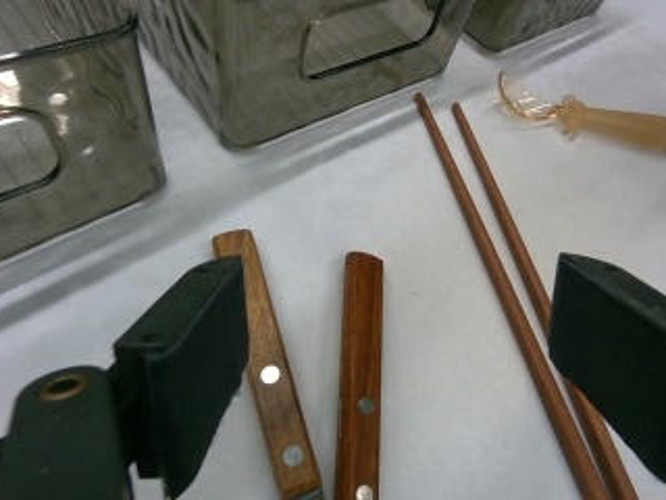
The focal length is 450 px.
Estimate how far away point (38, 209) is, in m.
0.152
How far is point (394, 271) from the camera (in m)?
0.195
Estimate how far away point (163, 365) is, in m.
0.062
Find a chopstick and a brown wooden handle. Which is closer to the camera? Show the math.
Chopstick: at (513, 234), depth ~ 21.6 cm
Brown wooden handle: at (363, 290), depth ~ 17.4 cm
Compare the depths: 17.4 < 21.6
Closer: brown wooden handle
